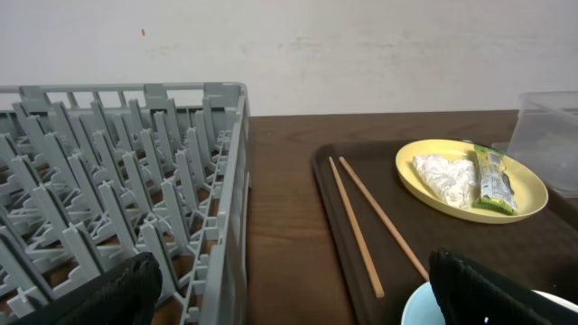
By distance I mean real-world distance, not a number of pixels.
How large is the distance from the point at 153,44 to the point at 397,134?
474 millimetres

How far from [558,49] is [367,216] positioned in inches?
23.30

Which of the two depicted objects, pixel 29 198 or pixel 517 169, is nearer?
pixel 29 198

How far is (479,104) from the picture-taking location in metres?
0.642

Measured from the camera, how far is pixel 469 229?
0.332 meters

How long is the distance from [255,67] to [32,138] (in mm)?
375

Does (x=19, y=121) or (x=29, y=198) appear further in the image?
(x=19, y=121)

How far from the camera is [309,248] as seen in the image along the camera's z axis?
0.307 meters

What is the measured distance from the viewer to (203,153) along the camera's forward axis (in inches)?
16.83

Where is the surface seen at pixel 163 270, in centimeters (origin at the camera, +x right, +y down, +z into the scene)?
(-10.4, 8.7, 23.8)

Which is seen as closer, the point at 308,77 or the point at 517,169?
the point at 517,169

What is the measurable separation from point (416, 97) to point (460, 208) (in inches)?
13.82

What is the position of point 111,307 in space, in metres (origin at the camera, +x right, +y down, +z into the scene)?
(-0.047, 0.038, 0.076)

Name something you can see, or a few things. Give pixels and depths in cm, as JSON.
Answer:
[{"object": "pale wall", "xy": [361, 46], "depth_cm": 55.6}]

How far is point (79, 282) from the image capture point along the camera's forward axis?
0.846 ft

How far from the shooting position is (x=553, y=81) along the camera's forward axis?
62.8cm

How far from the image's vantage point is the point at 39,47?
0.514 meters

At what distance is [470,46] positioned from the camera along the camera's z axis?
0.573 m
